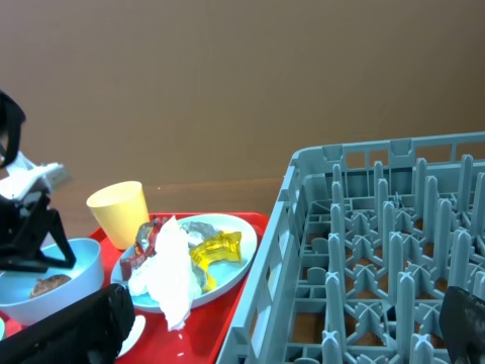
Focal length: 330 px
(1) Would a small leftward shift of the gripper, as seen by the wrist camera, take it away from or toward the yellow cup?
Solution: toward
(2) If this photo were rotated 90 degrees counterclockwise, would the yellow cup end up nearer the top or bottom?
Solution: bottom
